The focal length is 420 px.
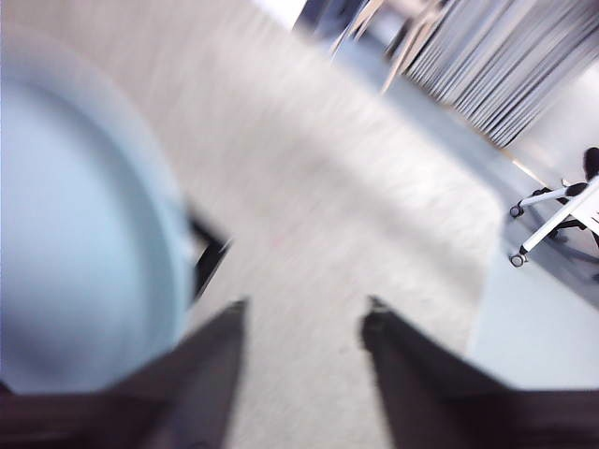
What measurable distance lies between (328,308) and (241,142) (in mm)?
259

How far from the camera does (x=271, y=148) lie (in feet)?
1.954

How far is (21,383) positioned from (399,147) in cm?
66.4

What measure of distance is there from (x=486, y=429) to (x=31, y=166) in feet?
0.852

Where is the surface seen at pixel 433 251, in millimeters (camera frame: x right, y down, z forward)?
(182, 37, 609)

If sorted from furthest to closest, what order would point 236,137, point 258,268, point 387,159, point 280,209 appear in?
point 387,159 → point 236,137 → point 280,209 → point 258,268

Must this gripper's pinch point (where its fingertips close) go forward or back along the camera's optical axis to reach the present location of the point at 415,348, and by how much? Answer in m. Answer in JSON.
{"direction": "back", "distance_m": 0.028}

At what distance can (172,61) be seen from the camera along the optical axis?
0.623 m

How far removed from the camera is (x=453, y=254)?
0.624 meters

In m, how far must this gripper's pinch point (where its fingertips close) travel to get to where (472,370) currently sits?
0.049

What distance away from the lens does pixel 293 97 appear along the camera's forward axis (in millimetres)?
712

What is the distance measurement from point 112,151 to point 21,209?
0.199 ft

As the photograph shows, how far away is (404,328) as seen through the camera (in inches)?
4.21

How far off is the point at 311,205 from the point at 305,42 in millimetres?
478

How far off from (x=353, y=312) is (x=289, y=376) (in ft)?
0.377

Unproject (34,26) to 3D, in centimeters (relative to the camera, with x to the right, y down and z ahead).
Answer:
(-34.5, -25.2, 53.7)

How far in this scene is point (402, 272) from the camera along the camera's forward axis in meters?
0.548

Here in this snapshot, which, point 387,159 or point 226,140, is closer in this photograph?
point 226,140

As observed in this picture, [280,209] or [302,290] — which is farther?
[280,209]

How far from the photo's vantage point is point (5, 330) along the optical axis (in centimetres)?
24.0

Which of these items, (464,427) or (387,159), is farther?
(387,159)

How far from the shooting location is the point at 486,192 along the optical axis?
80.9 centimetres

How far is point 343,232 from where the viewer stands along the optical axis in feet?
1.797

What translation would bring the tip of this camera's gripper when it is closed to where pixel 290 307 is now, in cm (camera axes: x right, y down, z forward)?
(-1.7, 5.4, 30.8)

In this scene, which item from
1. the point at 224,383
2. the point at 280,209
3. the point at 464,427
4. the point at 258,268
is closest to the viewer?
the point at 464,427

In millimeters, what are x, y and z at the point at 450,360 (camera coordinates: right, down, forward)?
(30, 29, 90)

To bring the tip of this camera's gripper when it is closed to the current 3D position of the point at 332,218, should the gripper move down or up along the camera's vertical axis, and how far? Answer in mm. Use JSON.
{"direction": "up", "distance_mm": 38}
